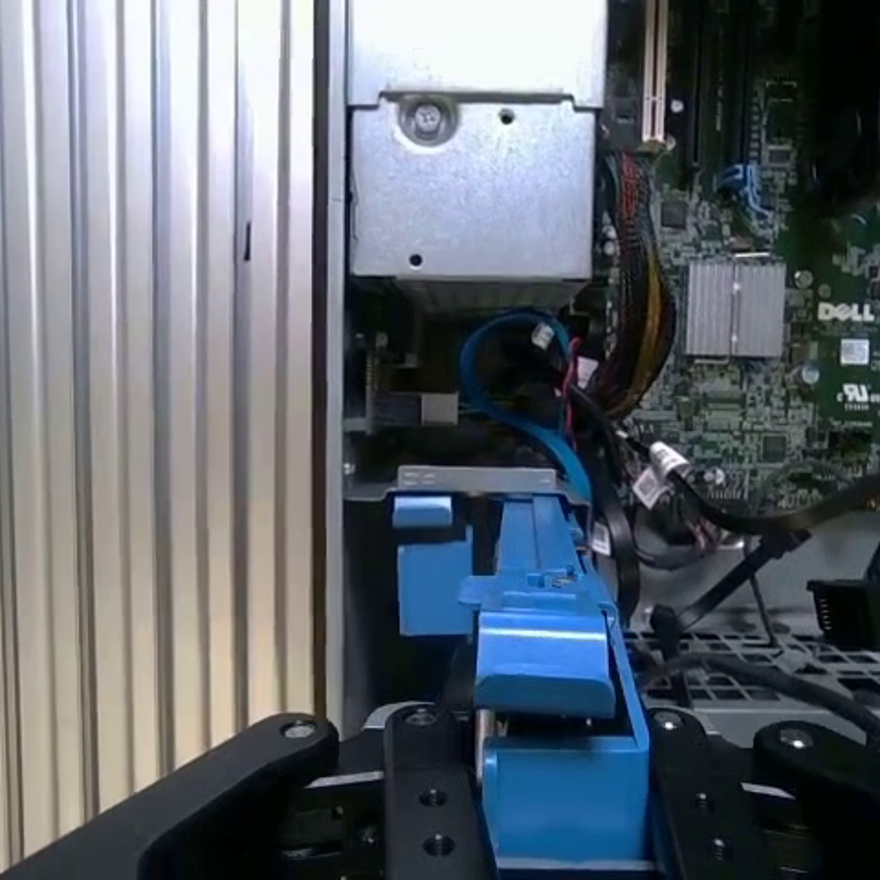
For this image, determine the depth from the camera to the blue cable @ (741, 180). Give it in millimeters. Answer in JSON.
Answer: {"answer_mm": 312}
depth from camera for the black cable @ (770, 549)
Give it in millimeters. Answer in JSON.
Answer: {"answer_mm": 315}
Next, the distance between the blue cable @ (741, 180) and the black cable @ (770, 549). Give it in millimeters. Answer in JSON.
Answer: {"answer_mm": 160}
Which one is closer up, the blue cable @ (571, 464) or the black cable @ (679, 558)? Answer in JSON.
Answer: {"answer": "blue cable"}
